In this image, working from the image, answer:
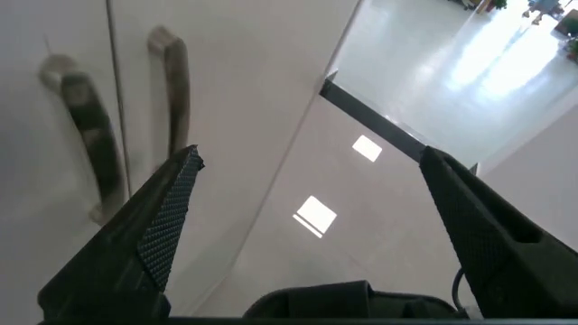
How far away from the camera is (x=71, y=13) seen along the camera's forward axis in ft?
0.348

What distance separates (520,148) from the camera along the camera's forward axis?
1166mm

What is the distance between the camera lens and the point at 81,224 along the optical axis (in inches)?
7.27

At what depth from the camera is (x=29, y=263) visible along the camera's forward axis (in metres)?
0.159
